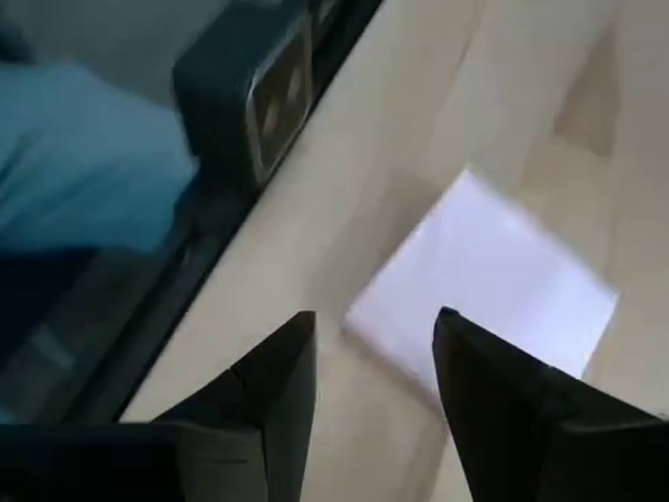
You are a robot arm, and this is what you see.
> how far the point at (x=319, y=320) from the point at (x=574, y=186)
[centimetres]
13.2 cm
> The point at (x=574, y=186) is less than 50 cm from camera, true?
yep
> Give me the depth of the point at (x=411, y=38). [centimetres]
23.7 cm
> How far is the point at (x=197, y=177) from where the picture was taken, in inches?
7.0 in
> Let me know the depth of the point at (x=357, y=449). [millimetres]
139 mm
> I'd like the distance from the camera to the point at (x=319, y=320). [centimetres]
15.9 cm
